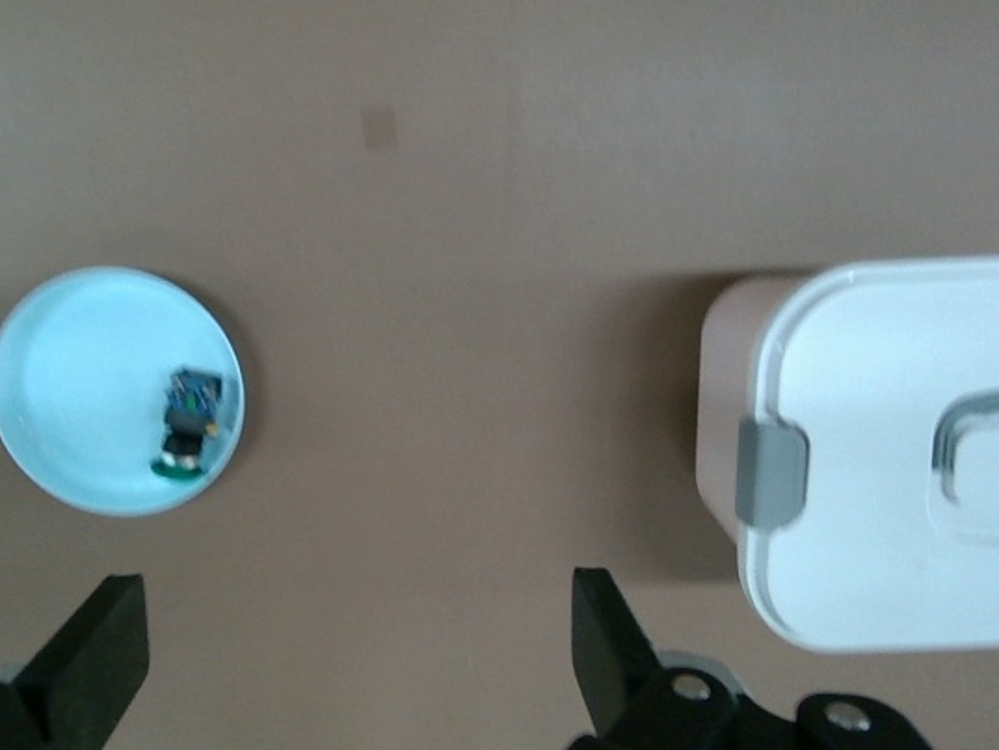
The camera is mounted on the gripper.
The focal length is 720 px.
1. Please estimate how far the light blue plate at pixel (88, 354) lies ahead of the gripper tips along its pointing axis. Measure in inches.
Roughly 14.7 in.
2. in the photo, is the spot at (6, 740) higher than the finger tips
No.
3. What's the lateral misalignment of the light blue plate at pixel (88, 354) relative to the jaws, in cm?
From here, 23.0 cm to the left.
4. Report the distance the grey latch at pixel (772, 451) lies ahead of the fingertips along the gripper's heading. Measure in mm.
About 238 mm, forward only.
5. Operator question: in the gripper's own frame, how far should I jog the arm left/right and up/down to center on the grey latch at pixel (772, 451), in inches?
You'd move 8.5 in to the right and 1.5 in down.
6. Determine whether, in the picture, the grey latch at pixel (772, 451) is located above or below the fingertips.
In the picture, the grey latch at pixel (772, 451) is above the fingertips.
